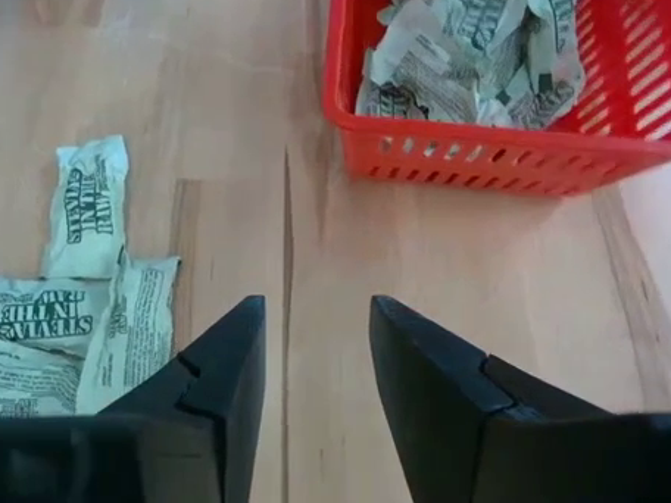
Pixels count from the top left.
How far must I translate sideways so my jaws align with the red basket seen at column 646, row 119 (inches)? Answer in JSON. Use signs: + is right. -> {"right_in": 4.3}
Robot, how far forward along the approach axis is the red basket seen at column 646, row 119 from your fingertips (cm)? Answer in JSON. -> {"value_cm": 6.5}
